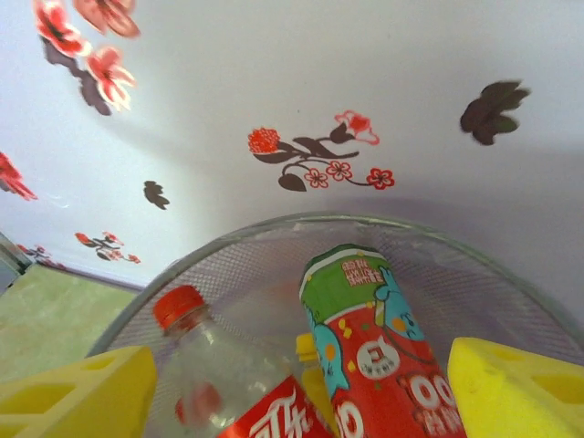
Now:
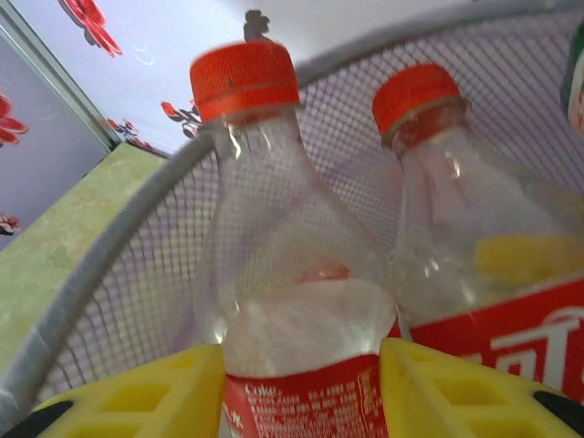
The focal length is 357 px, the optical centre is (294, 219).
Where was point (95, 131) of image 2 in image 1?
[3, 258]
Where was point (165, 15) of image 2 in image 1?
[79, 178]
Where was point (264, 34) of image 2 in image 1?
[160, 194]
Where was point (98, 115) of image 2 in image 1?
[6, 242]
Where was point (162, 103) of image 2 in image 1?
[76, 234]
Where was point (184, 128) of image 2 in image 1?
[98, 252]
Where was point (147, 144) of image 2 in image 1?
[60, 264]
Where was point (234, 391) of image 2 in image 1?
out of view
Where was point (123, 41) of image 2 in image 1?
[39, 190]
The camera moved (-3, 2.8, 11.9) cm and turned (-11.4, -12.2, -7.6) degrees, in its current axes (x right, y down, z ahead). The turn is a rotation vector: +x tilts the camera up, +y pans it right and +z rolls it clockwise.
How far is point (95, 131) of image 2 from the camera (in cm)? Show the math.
Same point in image 1: (3, 258)
Lens distortion: small
Without the rotation = (3, 258) rotated by (11.4, 12.2, 7.6) degrees = (113, 157)
Shift in y = 157 − 131 = 26 px
Pixels from centre = 157 − 219 = -62 px
Depth = (focal length × move down − pixels from centre × move ahead) ÷ shift = (357 × 2.8 − (-62) × 11.9) ÷ 26 = (999.6 − (-737.8)) ÷ 26 = 1737.4 ÷ 26 = 66.8 cm
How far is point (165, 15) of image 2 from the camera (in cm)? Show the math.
Same point in image 1: (79, 178)
Lens distortion: small
Without the rotation = (79, 178) rotated by (11.4, 12.2, 7.6) degrees = (176, 89)
Shift in y = 89 − 15 = 74 px
Pixels from centre = 89 − 219 = -130 px
Depth = (focal length × move down − pixels from centre × move ahead) ÷ shift = (357 × 2.8 − (-130) × 11.9) ÷ 74 = (999.6 − (-1547)) ÷ 74 = 2546.6 ÷ 74 = 34.4 cm
